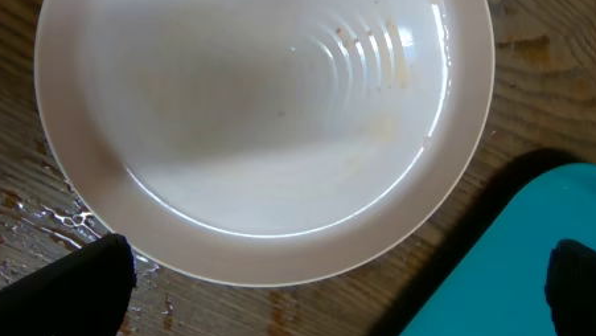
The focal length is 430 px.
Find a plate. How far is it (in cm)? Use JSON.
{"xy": [266, 39], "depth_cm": 19.1}
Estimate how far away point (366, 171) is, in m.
0.216
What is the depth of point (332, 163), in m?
0.212
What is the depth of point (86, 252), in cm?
8.1
